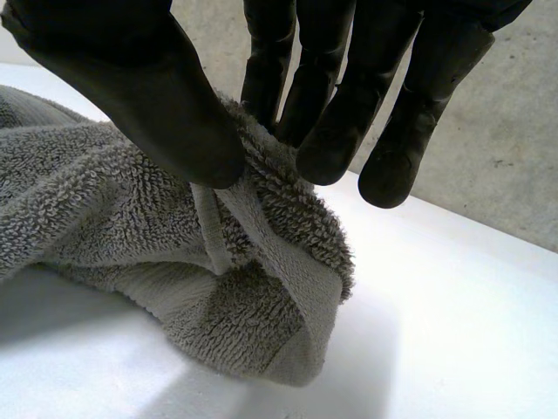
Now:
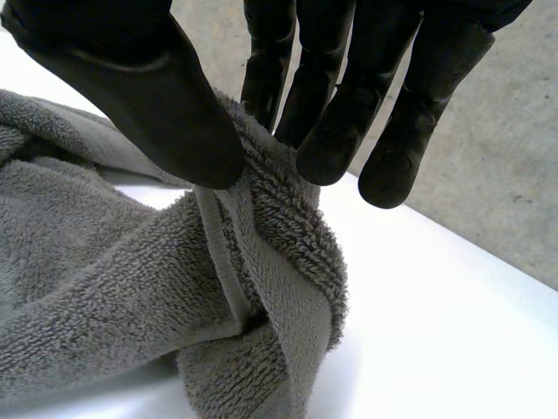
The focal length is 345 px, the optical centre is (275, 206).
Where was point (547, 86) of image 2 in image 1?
[510, 47]
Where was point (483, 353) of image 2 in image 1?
[494, 317]
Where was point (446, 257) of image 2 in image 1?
[438, 230]
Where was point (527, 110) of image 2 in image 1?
[494, 73]
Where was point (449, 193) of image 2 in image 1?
[430, 168]
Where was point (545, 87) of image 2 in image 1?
[508, 48]
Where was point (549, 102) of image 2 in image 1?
[515, 62]
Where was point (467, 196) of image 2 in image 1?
[449, 168]
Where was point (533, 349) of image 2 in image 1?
[543, 308]
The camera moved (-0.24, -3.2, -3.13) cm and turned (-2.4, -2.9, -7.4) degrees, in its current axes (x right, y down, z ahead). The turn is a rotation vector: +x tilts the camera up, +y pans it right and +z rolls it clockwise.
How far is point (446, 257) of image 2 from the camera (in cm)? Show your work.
Match in image 1: (438, 230)
Lens distortion: small
Without the rotation = (438, 230) rotated by (2.4, 2.9, 7.4) degrees = (456, 238)
Disparity in y = 238 - 257 = -19 px
Pixels from centre = 238 - 206 = 32 px
Depth = (focal length * move down - pixels from centre * move ahead) / disparity = (345 * (-3.2) - 32 * (-3.13)) / (-19) = (-1104 - (-100.16)) / (-19) = -1003.84 / (-19) = 52.8 cm
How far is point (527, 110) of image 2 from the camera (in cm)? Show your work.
Match in image 1: (494, 73)
Lens distortion: small
Without the rotation = (494, 73) rotated by (2.4, 2.9, 7.4) degrees = (540, 83)
Disparity in y = 83 - 110 = -27 px
Pixels from centre = 83 - 206 = -123 px
Depth = (focal length * move down - pixels from centre * move ahead) / disparity = (345 * (-3.2) - (-123) * (-3.13)) / (-27) = (-1104 - 384.99) / (-27) = -1488.99 / (-27) = 55.1 cm
